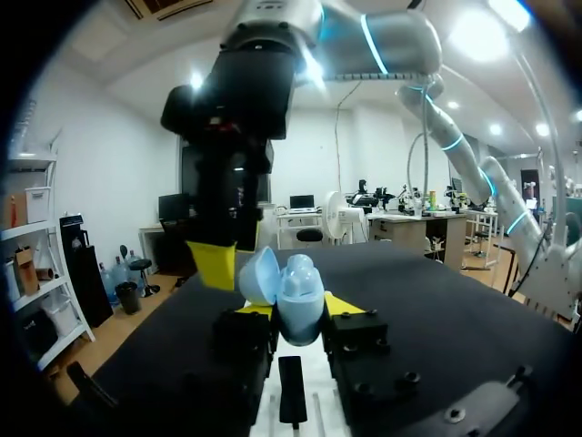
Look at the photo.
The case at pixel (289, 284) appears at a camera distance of 0.09m.
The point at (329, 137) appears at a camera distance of 2.72m.
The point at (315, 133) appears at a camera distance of 2.72m.
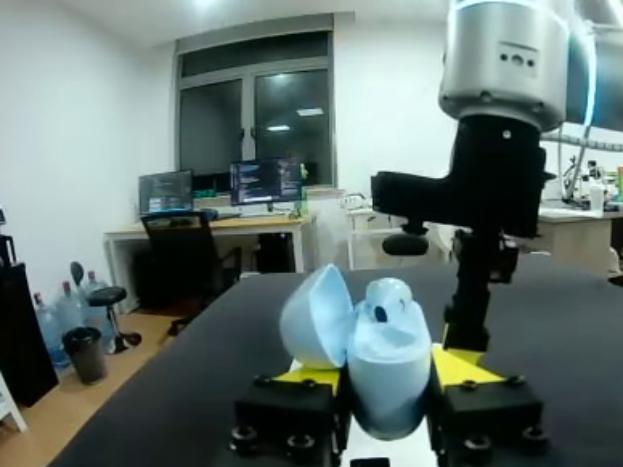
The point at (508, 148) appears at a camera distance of 0.18m.
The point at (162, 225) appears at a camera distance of 1.80m.
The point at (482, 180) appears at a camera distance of 0.19m.
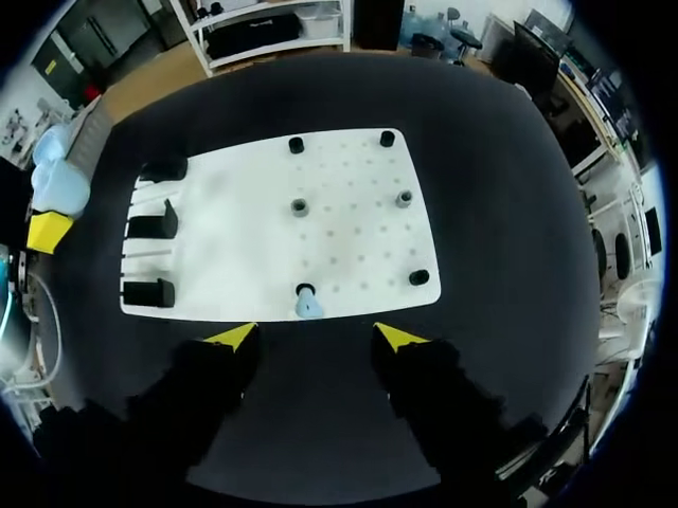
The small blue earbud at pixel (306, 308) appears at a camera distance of 0.12m.
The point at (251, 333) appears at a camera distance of 0.09m.
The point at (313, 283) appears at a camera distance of 0.16m.
